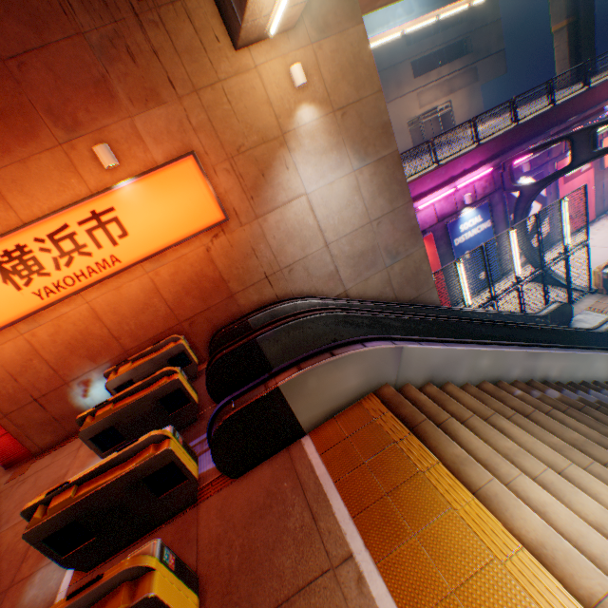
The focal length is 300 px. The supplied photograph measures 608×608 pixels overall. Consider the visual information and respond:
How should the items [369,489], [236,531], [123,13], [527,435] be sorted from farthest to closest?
[123,13], [527,435], [236,531], [369,489]

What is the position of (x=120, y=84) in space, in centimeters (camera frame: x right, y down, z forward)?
(-381, -456, 630)

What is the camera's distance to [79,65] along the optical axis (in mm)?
6023

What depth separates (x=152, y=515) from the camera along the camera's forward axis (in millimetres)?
4250

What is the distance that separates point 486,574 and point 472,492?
68 centimetres

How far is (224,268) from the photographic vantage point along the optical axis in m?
7.95

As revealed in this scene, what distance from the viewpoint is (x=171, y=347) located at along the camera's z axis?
24.3 feet

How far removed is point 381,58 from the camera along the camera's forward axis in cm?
3172

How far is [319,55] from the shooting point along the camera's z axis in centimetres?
734

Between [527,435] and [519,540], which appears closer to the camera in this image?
[519,540]

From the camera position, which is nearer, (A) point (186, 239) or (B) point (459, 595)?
(B) point (459, 595)

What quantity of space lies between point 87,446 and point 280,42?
10380mm

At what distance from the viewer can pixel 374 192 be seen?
8.72m

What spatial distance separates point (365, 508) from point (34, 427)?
8.45 meters

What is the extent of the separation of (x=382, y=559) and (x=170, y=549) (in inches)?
81.3

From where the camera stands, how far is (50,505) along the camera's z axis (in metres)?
3.81

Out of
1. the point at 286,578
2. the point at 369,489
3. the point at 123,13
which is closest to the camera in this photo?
the point at 286,578

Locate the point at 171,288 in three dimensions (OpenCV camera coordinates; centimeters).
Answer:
(-334, -39, 766)

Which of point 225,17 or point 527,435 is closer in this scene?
point 527,435

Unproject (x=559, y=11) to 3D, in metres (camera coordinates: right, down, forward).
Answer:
(20.94, -23.98, 24.95)

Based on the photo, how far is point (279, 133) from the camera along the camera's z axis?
751 cm

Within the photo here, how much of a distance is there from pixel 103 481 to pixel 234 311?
4.92m

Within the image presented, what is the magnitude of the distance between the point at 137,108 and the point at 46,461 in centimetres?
841
